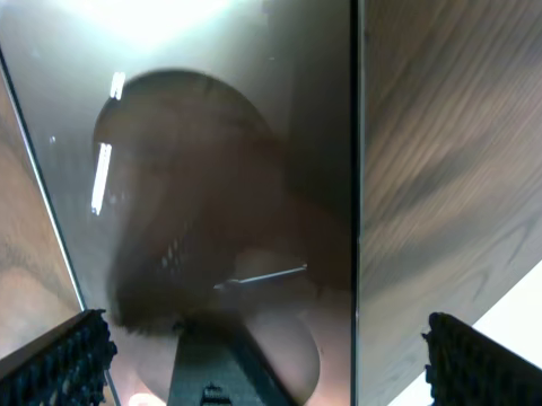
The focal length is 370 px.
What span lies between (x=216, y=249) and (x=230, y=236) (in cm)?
1.7

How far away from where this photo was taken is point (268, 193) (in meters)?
0.247

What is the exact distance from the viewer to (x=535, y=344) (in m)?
0.491

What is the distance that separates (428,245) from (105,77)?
31.7cm

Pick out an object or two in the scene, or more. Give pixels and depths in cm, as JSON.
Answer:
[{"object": "phone", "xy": [195, 169], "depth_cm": 21.8}]

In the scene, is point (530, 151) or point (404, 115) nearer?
point (404, 115)

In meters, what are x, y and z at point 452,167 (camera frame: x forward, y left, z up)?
(0.284, -0.142, 0.028)

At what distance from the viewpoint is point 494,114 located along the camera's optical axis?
0.255 m

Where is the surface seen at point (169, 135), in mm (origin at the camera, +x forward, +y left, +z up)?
(198, 54, 36)

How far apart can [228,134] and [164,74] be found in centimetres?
4.7

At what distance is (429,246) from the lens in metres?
0.361

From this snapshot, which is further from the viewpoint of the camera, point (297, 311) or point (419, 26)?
point (297, 311)

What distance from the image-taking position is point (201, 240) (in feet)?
0.859

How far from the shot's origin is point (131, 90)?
0.176 m

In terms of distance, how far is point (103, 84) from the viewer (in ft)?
0.558

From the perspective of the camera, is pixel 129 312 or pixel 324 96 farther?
pixel 129 312

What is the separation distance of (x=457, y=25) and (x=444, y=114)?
6.0 centimetres

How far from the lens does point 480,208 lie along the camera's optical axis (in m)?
0.337
